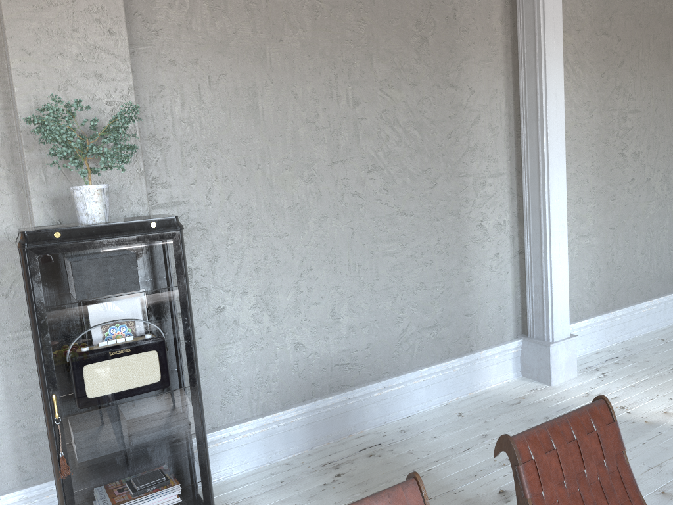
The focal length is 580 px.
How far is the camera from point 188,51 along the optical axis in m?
2.88

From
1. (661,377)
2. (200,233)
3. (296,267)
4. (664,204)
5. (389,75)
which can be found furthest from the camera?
(664,204)

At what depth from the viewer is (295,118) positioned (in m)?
3.21

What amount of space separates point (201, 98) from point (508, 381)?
2845mm

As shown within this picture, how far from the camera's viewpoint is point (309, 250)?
10.9ft

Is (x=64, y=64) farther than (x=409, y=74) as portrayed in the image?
No

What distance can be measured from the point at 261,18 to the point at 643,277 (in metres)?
3.87

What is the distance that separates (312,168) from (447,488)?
6.03 feet

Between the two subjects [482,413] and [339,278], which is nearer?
[339,278]

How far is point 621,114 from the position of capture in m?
4.72

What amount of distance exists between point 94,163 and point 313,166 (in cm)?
118

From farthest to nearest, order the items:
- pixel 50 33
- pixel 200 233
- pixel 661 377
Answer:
pixel 661 377 > pixel 200 233 > pixel 50 33

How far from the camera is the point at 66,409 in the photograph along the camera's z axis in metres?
2.15

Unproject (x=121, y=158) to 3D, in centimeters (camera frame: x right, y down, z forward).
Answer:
(-99, -39, 240)

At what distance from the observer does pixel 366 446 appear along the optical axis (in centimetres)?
340

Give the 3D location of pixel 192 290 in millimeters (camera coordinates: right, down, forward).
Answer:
(-869, 197, 2985)

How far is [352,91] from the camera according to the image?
339 centimetres

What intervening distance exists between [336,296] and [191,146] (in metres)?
1.18

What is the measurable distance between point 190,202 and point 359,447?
1685 mm

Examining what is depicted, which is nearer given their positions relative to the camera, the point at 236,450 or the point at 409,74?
the point at 236,450

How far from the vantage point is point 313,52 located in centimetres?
324

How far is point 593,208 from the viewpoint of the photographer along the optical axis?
4633mm

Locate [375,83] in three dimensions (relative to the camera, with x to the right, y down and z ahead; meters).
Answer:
(0.08, -1.00, 3.47)
